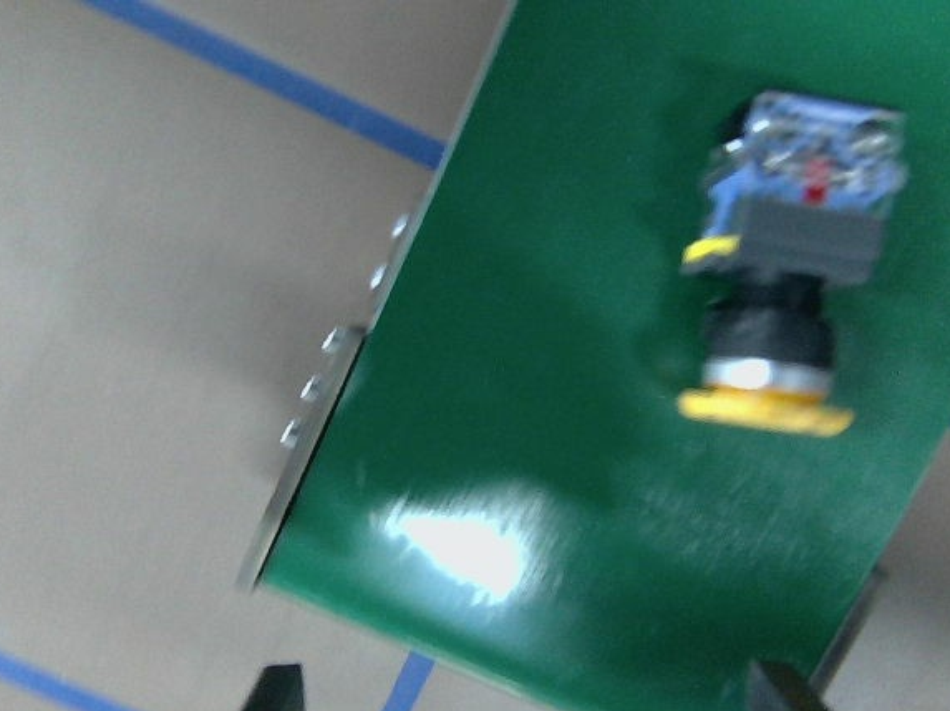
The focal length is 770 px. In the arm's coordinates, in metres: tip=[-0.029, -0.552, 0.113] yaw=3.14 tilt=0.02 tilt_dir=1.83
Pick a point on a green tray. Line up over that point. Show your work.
Green tray: at (511, 506)
Spot straight below the gripper: (514, 590)
Error right in the picture ≈ -0.001 m
Error up in the picture ≈ 0.023 m
Picture right, in the arm's axes = (cos(yaw), sin(yaw)) = (cos(3.14), sin(3.14)) = (-1.000, 0.002)
Picture up, in the arm's axes = (-sin(yaw), cos(yaw)) = (-0.002, -1.000)
Move = error right * picture right + error up * picture up = -0.001 * (-1.000, 0.002) + 0.023 * (-0.002, -1.000) = (0.001, -0.023) m
Target = tip + move = (-0.029, -0.552) + (0.001, -0.023) = (-0.028, -0.575) m
Distance to move = sqrt(0.001^2 + (-0.023)^2) = 0.023 m
Lined up to begin with (within 0.02 m)? 0.023 >= 0.02, so no
